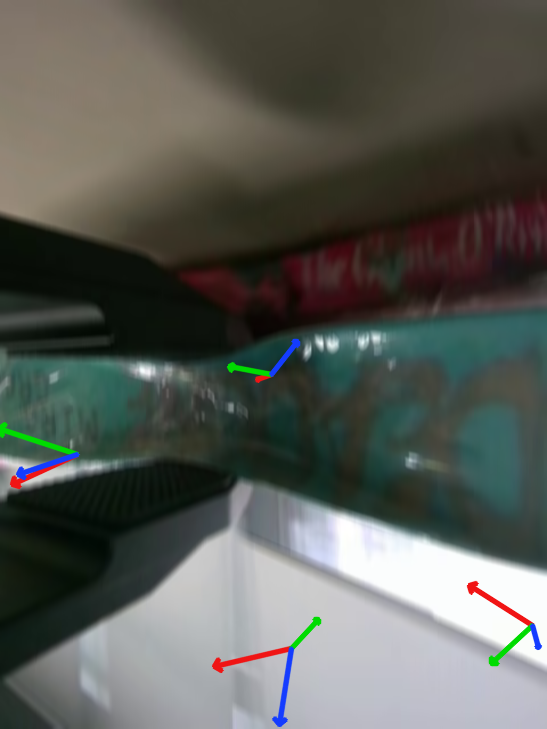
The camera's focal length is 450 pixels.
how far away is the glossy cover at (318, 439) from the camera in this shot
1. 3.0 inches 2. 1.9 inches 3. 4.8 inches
1

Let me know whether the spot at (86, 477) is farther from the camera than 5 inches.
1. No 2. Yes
1

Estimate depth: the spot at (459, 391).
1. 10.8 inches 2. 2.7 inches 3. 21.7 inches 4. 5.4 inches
2

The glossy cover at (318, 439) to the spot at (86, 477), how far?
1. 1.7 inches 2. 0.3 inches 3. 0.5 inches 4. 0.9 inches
1

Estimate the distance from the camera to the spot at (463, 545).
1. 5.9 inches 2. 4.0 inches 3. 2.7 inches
3

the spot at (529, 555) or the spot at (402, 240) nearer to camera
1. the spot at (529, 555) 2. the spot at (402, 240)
1

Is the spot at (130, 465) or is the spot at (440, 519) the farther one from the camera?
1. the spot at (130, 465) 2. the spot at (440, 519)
1

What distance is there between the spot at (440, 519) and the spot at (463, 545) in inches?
0.2 inches

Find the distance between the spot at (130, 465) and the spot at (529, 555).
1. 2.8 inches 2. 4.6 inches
1

